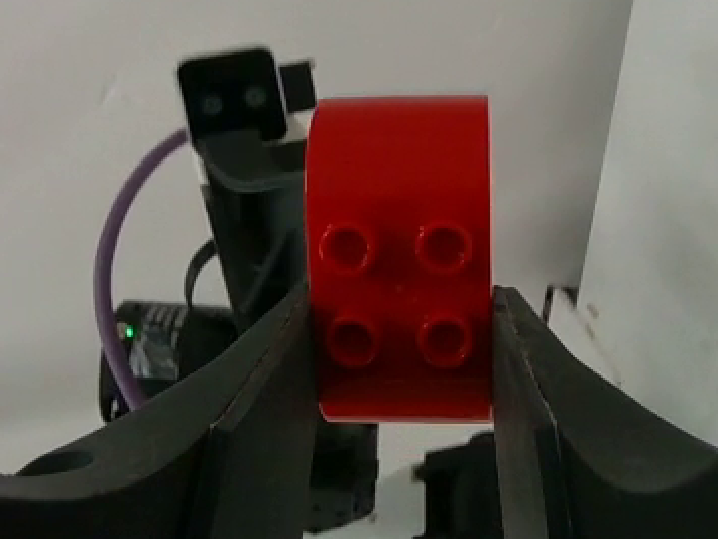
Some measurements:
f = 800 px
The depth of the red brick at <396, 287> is 14 cm.
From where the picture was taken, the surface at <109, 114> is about 71 cm away.
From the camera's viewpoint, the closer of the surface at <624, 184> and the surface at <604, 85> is the surface at <624, 184>.
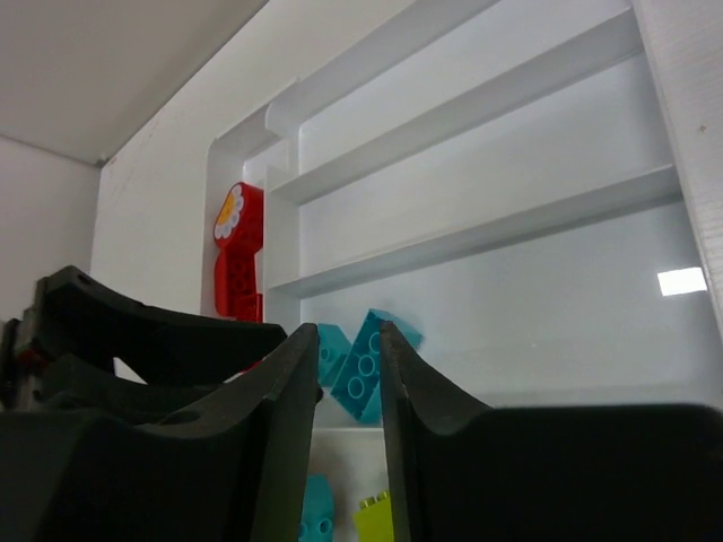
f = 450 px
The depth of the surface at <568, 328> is 22 cm.
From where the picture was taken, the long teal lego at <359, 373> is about 28 cm away.
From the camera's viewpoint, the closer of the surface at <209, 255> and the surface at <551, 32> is the surface at <551, 32>.
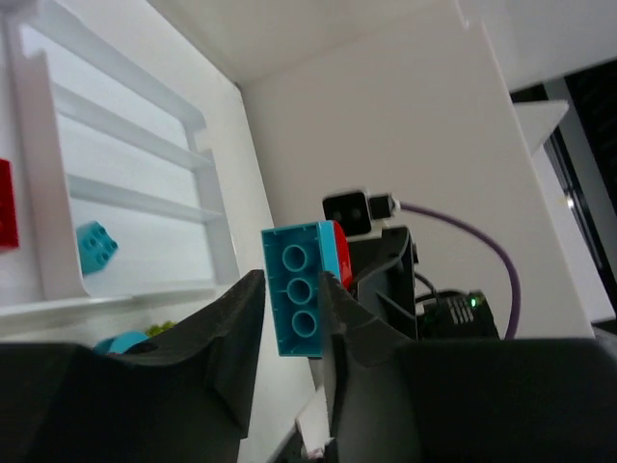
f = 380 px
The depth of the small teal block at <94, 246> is 31 cm.
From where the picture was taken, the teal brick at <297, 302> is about 18 cm away.
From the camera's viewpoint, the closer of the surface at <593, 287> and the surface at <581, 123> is the surface at <593, 287>.
